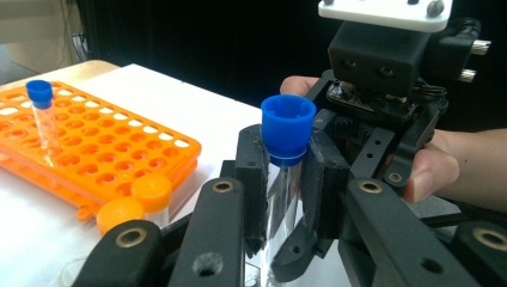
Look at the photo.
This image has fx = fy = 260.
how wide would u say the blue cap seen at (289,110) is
1.7 centimeters
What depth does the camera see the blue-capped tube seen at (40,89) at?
19.9 centimeters
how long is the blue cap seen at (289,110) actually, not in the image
2.5 centimeters
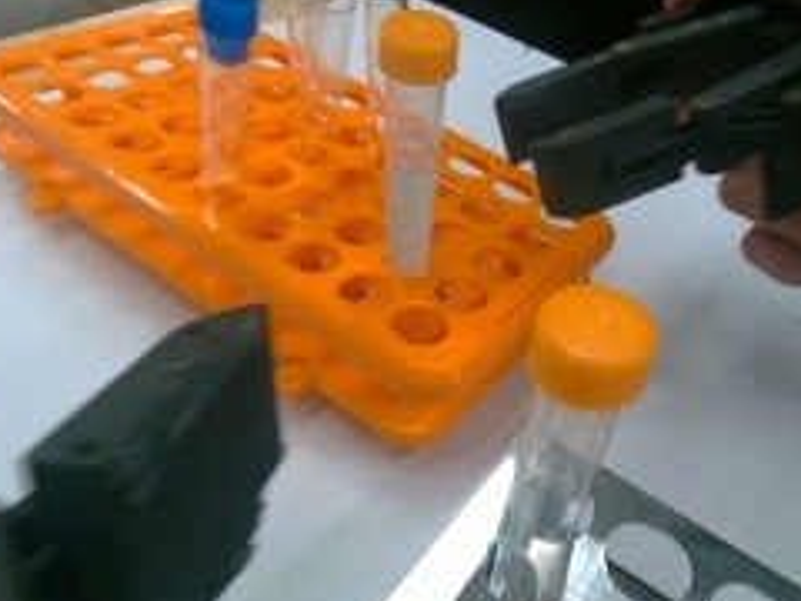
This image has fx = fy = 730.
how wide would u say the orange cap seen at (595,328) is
1.9 centimeters
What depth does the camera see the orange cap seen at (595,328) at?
11.8 centimeters
